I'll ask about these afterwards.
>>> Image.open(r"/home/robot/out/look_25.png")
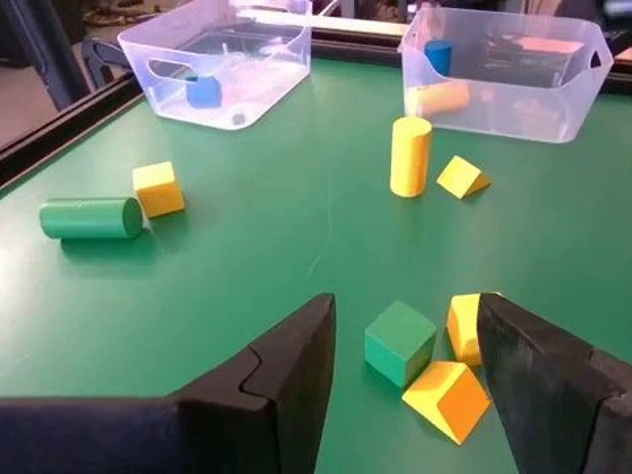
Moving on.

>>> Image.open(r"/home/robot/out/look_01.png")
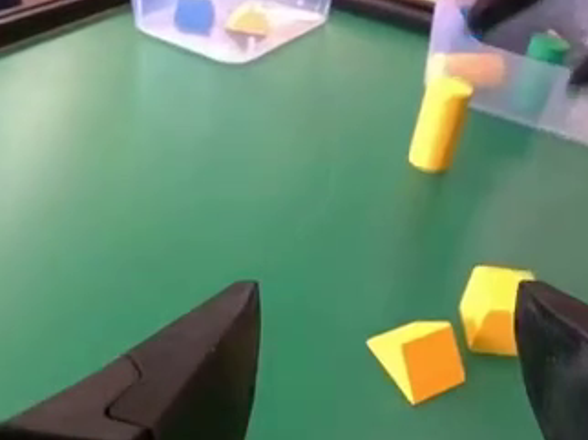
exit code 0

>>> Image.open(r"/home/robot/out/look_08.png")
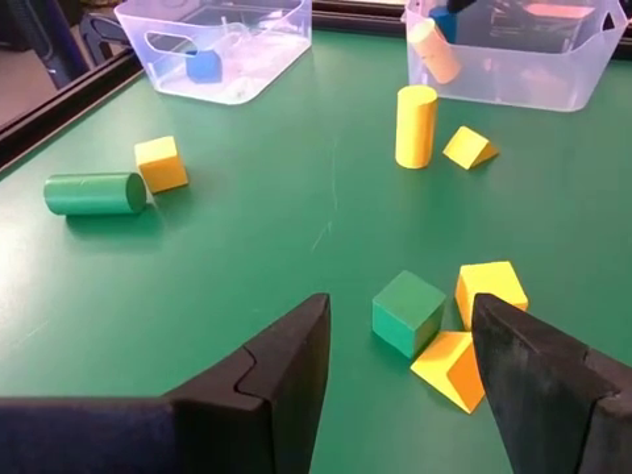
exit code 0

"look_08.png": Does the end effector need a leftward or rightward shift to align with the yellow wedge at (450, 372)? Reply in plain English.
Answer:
Compared with the jaws, the yellow wedge at (450, 372) is off to the right.
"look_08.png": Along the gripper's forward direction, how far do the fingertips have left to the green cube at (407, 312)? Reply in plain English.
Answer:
In the gripper's forward direction, the gap from the tips to the green cube at (407, 312) measures 0.102m.
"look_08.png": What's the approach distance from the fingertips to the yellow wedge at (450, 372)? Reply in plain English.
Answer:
The forward distance from the fingertips along the tool axis to the yellow wedge at (450, 372) is 0.083m.
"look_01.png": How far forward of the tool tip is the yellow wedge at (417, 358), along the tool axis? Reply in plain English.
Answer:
The forward distance from the fingertips along the tool axis to the yellow wedge at (417, 358) is 0.128m.
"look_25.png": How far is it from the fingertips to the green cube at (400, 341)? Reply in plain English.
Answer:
The gap from the gripper tips to the green cube at (400, 341) is around 0.124m.
